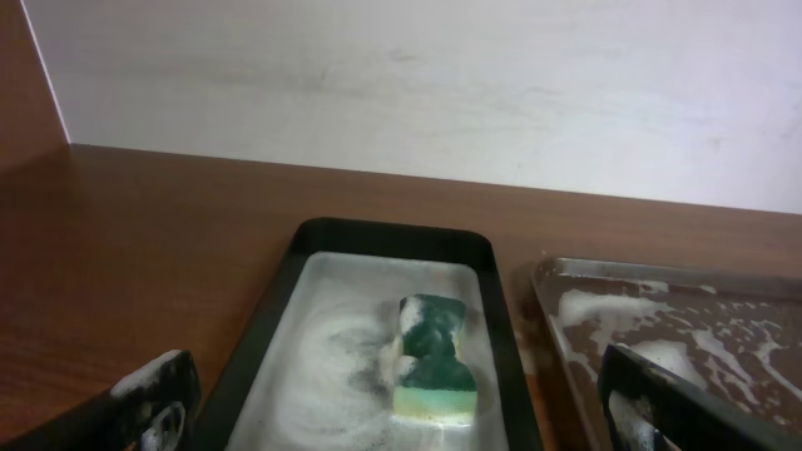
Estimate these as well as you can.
How far away along the pointing direction is the white foam at (664, 352) from the gripper fingertips in millimeters?
Answer:
The axial distance from the jaws to the white foam at (664, 352) is 188 millimetres.
Should the end effector go left or right so it's aligned with the white foam at (664, 352)?
Answer:
The white foam at (664, 352) lies to the gripper's right.
